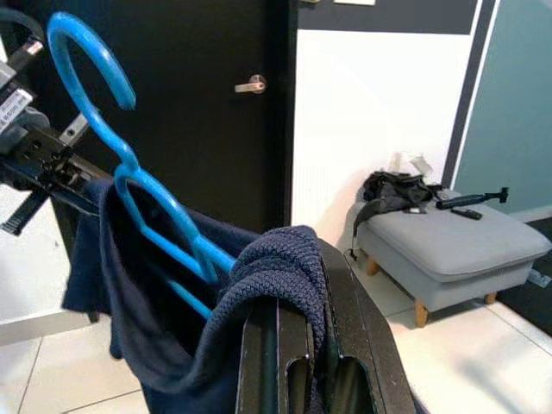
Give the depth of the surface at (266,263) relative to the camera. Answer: 3.2 inches
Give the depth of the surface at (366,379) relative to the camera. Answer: 2.5 inches
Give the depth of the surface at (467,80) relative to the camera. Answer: 54.3 inches
